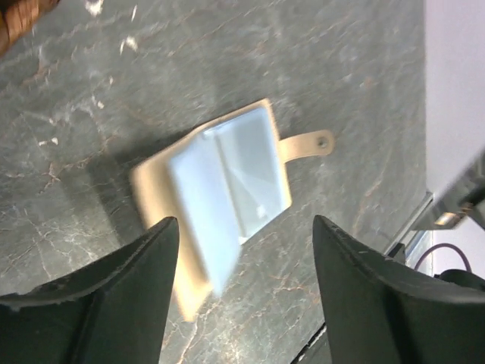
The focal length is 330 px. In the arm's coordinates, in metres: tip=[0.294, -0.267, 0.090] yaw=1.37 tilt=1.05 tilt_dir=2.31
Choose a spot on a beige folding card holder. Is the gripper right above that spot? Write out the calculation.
Beige folding card holder: pixel (211, 182)
Where the gripper would land: (165, 206)
Error right in the image ≈ 0.040 m
Error up in the image ≈ 0.011 m
Image right, in the arm's axes = (cos(yaw), sin(yaw)) = (cos(1.37), sin(1.37)) = (0.199, 0.980)
Image up, in the arm's axes = (-sin(yaw), cos(yaw)) = (-0.980, 0.199)
Move = error right × image right + error up × image up = 0.040 × (0.199, 0.980) + 0.011 × (-0.980, 0.199) = (-0.003, 0.041) m
Target = tip + move = (0.294, -0.267) + (-0.003, 0.041) = (0.291, -0.226) m
Distance to move = √((-0.003)² + 0.041²) = 0.041 m
Lined up (within 0.02 m)? 0.041 ≥ 0.02, so no
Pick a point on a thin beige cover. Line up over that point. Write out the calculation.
Thin beige cover: pixel (155, 196)
Where the gripper would land: (165, 206)
Error right in the image ≈ -0.006 m
Error up in the image ≈ 0.007 m
Image right, in the arm's axes = (cos(yaw), sin(yaw)) = (cos(1.37), sin(1.37)) = (0.199, 0.980)
Image up, in the arm's axes = (-sin(yaw), cos(yaw)) = (-0.980, 0.199)
Move = error right × image right + error up × image up = -0.006 × (0.199, 0.980) + 0.007 × (-0.980, 0.199) = (-0.008, -0.004) m
Target = tip + move = (0.294, -0.267) + (-0.008, -0.004) = (0.286, -0.271) m
Distance to move = √((-0.008)² + (-0.004)²) = 0.009 m
Lined up before the move (within 0.02 m)? 0.009 < 0.02, so yes
